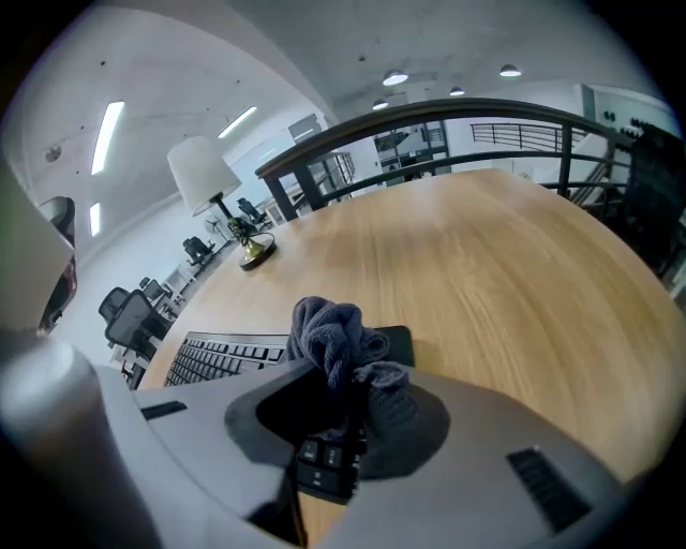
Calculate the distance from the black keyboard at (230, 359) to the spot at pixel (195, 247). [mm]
6055

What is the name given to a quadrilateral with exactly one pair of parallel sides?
A trapezoid (or trapezium)

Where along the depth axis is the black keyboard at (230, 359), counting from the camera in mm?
168

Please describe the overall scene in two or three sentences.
A gripper holds a bunched dark blue cloth above a black keyboard on a light wooden table. A lamp with a white shade stands on the table, and a dark railing runs along the far edge. Office chairs, white walls and ceiling lights are visible in the background.

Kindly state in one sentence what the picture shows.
The picture shows a gripper with a dark, bunched cloth over a keyboard on a wooden table in an office-like room.

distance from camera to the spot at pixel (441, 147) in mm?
4781

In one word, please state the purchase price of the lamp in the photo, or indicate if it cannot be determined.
Indeterminable

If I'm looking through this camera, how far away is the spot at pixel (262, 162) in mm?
3860

